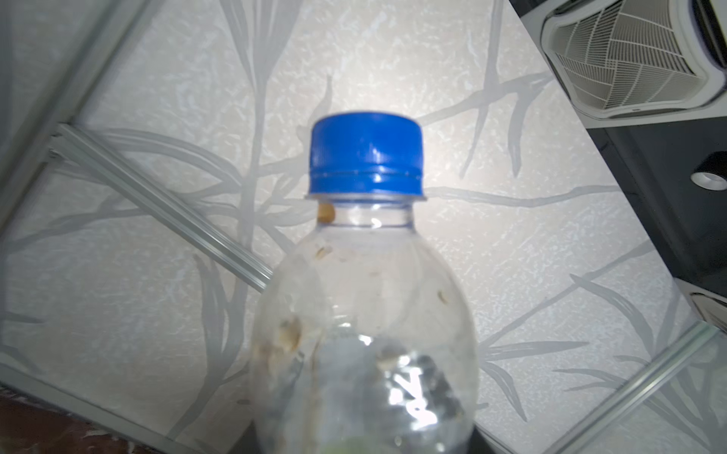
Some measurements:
Q: How far into the scene is pixel column 579, row 341, counting from the camera? No need to be exact.
A: 60 centimeters
Q: How far back from the lens is pixel column 576, row 229? No need to be exact.
A: 51 centimeters
Q: Estimate the camera's range to pixel column 274, row 90. No need to be exact.
A: 37 centimeters
Q: Work out how far pixel column 579, row 341 is from pixel column 169, row 267. No need to be exact.
A: 87 centimeters
Q: How far do you reckon pixel column 576, row 229 is from pixel column 198, row 176? No need to be exact.
A: 69 centimeters
Q: How far are pixel column 274, row 90 and pixel column 380, row 86 from each other? No need to be exact.
A: 16 centimeters
Q: For this image, is pixel column 198, row 176 less than 21 centimeters away from the camera? Write 1 for yes and 0 for no.
A: 0
Q: Give me the range from the camera to pixel column 186, row 282. No need to be exact.
A: 44 centimeters
